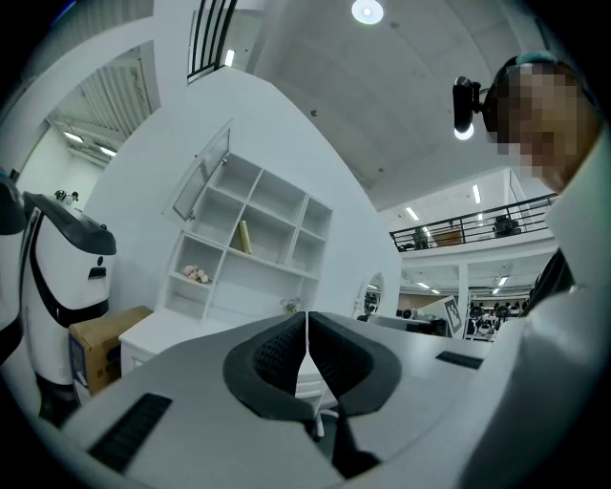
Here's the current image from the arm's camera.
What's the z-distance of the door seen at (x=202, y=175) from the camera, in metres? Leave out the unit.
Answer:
0.67
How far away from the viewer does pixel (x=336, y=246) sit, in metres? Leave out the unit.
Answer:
1.56
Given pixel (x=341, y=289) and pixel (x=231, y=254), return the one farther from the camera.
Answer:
pixel (x=341, y=289)
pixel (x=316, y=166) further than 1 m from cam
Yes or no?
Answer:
yes
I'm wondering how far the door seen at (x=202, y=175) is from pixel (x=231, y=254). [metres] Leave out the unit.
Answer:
0.61
